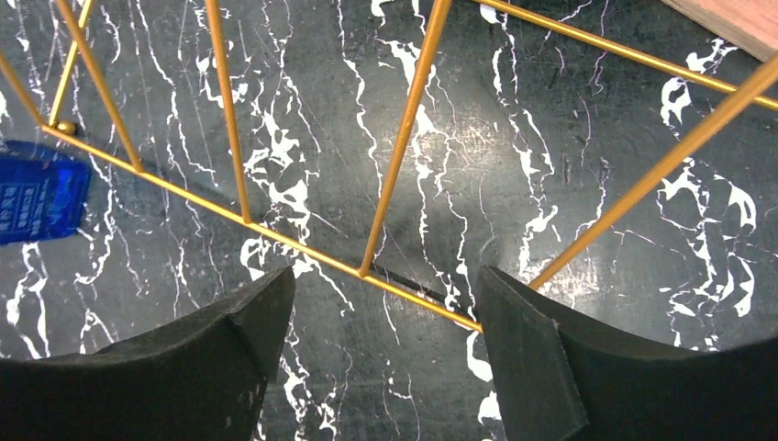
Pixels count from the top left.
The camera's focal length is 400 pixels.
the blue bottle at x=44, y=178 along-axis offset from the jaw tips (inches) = 4.5
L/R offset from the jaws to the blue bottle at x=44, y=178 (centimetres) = left by 22.3
